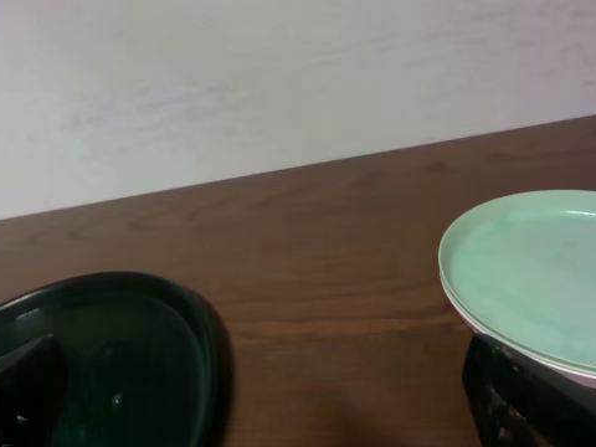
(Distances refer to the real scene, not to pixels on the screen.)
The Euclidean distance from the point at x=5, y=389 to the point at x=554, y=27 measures 24.8 inches.
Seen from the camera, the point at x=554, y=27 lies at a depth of 20.2 inches.
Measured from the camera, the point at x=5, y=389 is 2.7 inches away.
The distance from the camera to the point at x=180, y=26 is 20.4 inches.
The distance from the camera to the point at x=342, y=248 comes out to 16.7 inches.
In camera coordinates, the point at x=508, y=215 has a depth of 14.7 inches.
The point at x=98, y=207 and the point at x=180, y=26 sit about 12.9 inches from each other.
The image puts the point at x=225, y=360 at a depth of 12.7 inches.
